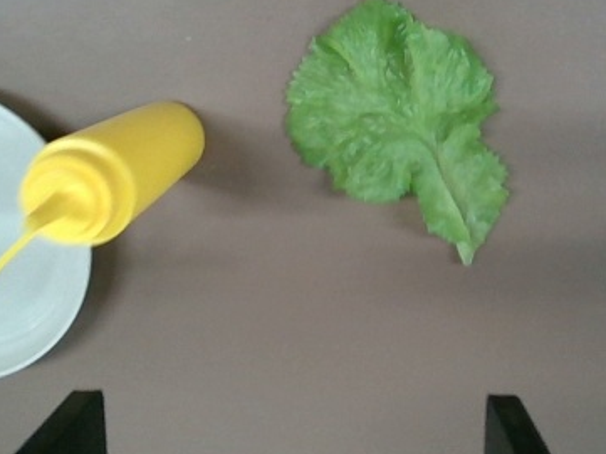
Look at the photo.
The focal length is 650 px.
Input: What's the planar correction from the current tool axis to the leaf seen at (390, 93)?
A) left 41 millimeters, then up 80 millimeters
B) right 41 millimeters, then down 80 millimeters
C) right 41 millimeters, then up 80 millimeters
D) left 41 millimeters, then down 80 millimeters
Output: C) right 41 millimeters, then up 80 millimeters
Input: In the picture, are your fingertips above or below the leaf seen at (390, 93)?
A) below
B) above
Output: A) below
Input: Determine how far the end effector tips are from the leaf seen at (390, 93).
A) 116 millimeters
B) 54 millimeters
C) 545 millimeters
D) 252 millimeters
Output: D) 252 millimeters
